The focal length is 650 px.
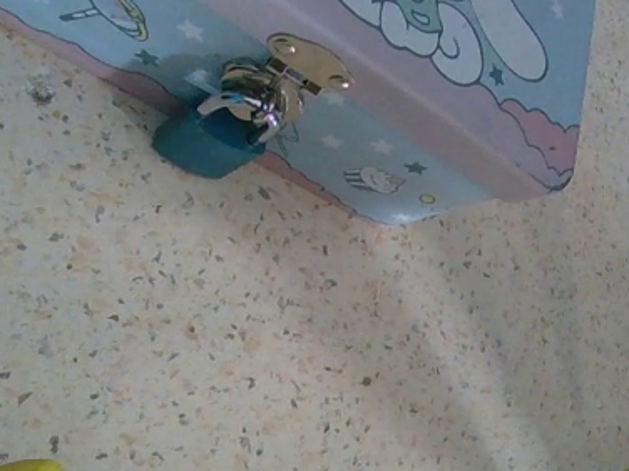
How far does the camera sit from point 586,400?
298 millimetres

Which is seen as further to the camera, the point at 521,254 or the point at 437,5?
the point at 521,254

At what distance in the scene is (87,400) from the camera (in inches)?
6.78

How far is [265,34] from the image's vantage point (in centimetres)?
14.6

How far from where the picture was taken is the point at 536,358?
0.282 metres

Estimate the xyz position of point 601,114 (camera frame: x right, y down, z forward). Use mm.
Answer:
(154, -65, 346)

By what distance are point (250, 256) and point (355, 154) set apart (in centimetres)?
4.7

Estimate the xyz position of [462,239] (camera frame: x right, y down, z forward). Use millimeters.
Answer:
(61, 2, 267)

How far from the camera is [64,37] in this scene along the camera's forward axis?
174 millimetres

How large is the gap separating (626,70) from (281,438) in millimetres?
299

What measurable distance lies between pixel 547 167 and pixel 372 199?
2.32 inches

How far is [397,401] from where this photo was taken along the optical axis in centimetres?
23.3

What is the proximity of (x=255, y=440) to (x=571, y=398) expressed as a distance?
0.165 metres

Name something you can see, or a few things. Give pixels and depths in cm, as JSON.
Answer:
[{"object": "padlock", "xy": [216, 136], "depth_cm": 17.7}]

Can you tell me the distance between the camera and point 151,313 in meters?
0.186

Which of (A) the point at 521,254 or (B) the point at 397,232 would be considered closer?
(B) the point at 397,232

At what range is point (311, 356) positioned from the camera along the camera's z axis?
0.706 ft

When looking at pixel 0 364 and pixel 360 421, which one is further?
pixel 360 421
